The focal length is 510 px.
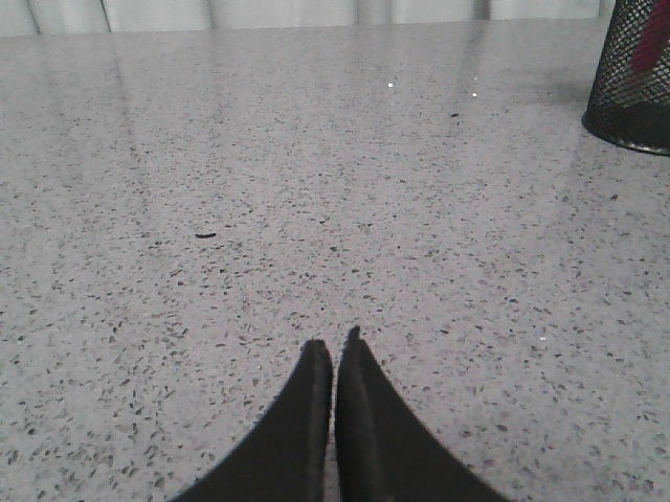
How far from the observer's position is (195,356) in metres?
0.178

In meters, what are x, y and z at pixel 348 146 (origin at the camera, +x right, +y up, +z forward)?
(0.008, 0.051, 0.317)

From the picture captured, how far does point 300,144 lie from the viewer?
321mm

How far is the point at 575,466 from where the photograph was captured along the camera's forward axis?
14.3 cm

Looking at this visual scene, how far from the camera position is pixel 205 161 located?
0.992ft

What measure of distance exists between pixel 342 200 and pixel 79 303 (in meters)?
0.128

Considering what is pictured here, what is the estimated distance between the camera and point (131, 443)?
0.151 m

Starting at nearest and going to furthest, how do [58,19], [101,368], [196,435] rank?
[196,435] → [101,368] → [58,19]

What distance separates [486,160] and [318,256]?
0.429 ft

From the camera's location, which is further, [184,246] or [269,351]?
[184,246]

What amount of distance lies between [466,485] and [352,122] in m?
0.302

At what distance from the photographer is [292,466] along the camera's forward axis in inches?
2.65

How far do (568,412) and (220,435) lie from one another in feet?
0.344

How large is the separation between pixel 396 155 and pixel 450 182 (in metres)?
0.043

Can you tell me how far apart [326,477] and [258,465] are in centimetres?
8.3

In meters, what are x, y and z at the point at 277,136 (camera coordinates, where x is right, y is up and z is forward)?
(-0.037, 0.060, 0.332)

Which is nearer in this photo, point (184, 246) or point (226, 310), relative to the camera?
point (226, 310)

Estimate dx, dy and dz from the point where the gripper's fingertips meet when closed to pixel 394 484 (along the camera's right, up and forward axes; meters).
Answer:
(0.008, 0.002, -0.052)

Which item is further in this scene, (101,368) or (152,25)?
(152,25)

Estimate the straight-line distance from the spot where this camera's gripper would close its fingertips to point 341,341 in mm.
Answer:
66

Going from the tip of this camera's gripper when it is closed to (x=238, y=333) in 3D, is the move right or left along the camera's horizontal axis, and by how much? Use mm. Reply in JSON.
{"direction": "left", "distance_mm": 35}

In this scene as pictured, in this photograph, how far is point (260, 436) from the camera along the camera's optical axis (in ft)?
0.245

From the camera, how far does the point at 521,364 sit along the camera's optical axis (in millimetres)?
173

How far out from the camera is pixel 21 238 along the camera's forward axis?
23.9cm

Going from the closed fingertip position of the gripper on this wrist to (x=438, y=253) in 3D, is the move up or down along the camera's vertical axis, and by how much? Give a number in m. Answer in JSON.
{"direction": "up", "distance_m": 0.023}

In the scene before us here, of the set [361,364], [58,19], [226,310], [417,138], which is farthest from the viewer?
[58,19]

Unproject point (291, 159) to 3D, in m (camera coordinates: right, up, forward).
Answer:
(-0.026, 0.042, 0.303)
